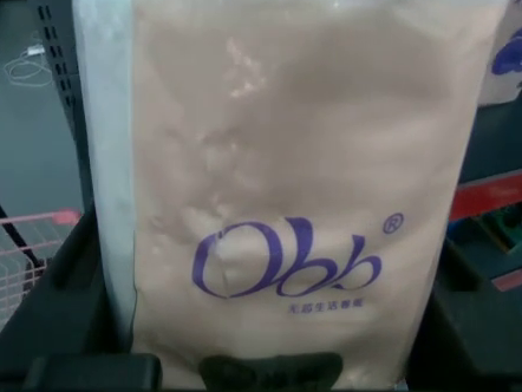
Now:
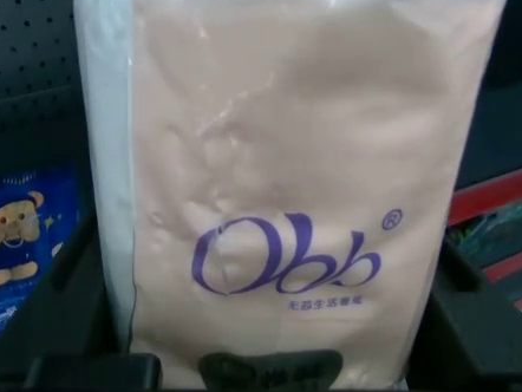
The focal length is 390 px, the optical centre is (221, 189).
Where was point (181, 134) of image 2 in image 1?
moved
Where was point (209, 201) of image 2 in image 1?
moved
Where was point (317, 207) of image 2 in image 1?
moved
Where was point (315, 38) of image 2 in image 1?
moved
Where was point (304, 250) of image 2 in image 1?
moved
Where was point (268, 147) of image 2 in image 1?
moved
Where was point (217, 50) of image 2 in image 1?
moved
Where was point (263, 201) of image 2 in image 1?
moved
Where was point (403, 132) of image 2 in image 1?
moved
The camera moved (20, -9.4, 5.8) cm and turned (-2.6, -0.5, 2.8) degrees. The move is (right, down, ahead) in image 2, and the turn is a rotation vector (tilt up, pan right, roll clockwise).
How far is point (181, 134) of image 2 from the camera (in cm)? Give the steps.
Match in image 1: it moved, so can't triangulate
Depth ≈ 6.8 cm
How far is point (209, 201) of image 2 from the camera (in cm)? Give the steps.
Match in image 1: it moved, so can't triangulate
Depth ≈ 7.3 cm
